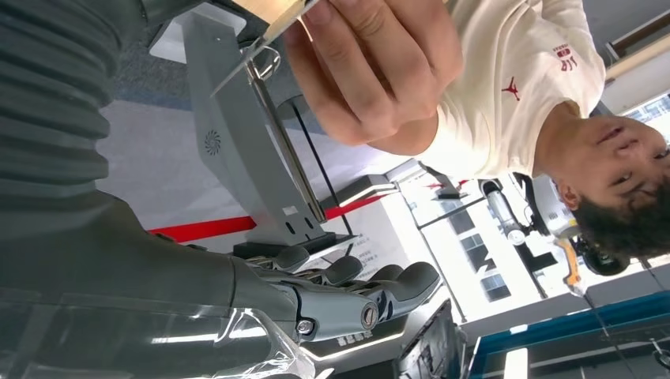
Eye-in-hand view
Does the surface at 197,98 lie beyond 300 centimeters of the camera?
no
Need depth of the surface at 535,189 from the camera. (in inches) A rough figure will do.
64
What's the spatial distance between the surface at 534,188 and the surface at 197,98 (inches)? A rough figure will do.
61
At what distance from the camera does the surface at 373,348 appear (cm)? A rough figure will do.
495
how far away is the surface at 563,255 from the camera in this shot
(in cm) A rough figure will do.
160
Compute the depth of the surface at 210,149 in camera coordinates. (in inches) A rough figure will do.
48
